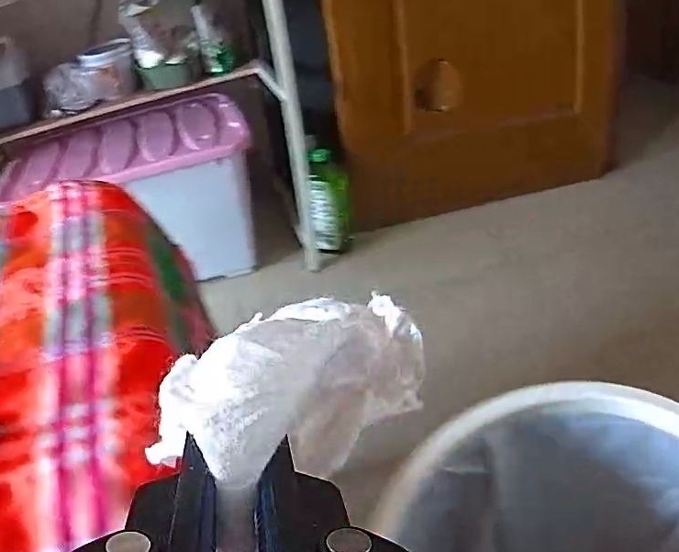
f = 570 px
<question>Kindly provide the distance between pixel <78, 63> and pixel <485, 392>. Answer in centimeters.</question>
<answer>109.7cm</answer>
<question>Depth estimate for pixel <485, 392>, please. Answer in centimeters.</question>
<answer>93.4cm</answer>
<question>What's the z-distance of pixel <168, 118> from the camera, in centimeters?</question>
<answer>118.8cm</answer>
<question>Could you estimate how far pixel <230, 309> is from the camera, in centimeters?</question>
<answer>114.5cm</answer>
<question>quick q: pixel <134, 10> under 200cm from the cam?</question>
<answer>yep</answer>
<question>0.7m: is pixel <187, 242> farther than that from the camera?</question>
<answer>yep</answer>
